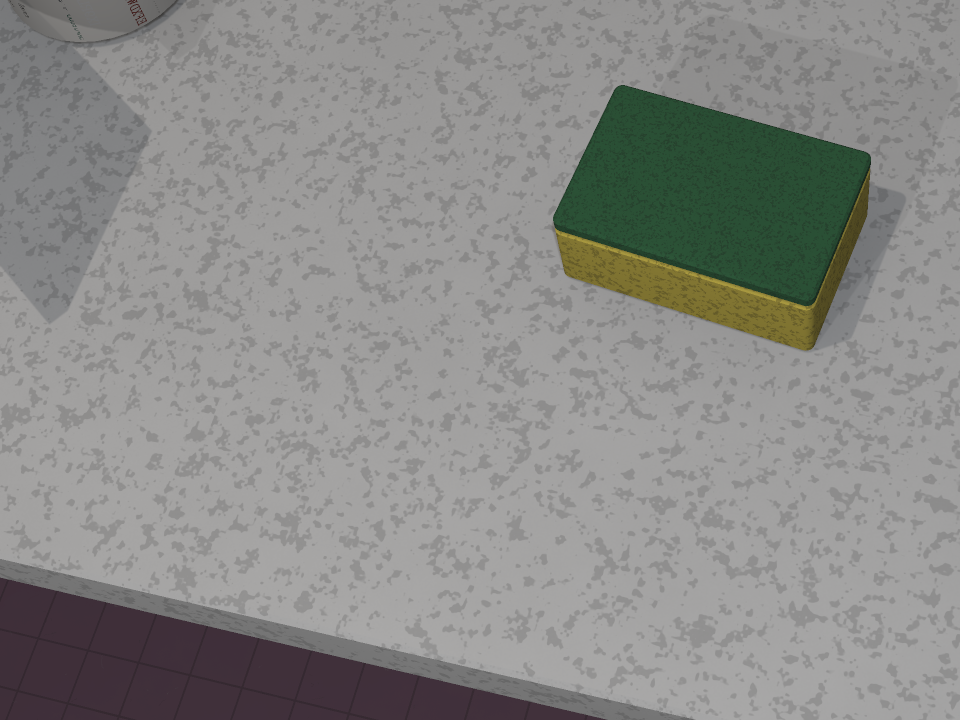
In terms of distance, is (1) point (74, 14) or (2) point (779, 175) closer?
(2) point (779, 175)

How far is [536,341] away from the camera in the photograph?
2.244 ft

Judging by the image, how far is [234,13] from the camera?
2.547 ft

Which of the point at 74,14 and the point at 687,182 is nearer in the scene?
the point at 687,182

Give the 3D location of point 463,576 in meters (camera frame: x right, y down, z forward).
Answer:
(-0.006, 0.076, 0.646)

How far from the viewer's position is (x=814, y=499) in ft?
2.098

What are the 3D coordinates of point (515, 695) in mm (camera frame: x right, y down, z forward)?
(12, 118, 649)

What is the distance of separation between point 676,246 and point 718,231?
16mm

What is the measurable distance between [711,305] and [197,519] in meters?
0.201

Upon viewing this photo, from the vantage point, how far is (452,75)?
74.5 cm

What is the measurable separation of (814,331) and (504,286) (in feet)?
0.388

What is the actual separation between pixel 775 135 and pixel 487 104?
0.128 metres

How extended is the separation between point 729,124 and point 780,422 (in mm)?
109

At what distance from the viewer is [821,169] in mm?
652

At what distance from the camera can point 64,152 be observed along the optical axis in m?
0.756

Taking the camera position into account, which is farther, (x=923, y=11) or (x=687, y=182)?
(x=923, y=11)

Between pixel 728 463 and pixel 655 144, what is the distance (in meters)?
0.118

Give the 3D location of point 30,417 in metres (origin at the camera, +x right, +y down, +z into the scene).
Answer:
(-0.170, 0.022, 0.701)

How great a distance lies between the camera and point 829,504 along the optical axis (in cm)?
63.8

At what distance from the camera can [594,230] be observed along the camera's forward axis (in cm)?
65.5

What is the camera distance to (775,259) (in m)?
0.639
